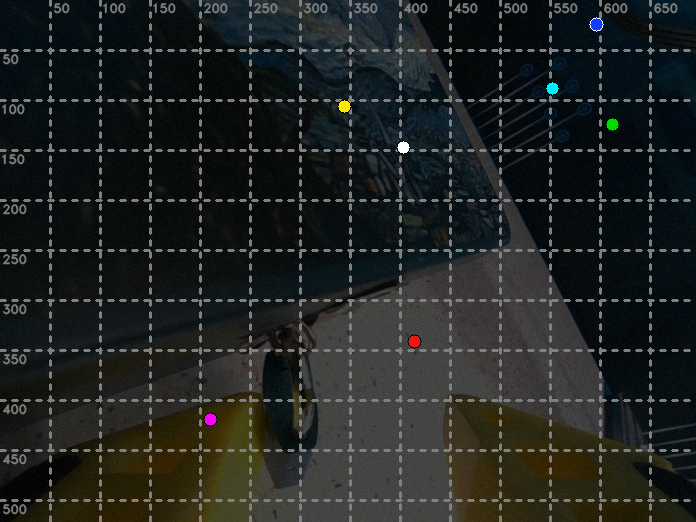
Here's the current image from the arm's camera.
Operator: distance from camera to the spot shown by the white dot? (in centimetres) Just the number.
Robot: 8.8
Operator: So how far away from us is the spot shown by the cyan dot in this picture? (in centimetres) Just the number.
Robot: 59.7
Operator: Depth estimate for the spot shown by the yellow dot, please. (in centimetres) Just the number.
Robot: 7.5
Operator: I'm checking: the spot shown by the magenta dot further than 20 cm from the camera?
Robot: no
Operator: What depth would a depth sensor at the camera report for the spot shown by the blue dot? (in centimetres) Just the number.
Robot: 56.0
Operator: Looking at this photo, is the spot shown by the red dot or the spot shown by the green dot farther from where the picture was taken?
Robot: spot shown by the green dot
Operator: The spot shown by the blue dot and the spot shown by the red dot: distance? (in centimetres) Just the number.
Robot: 58.2
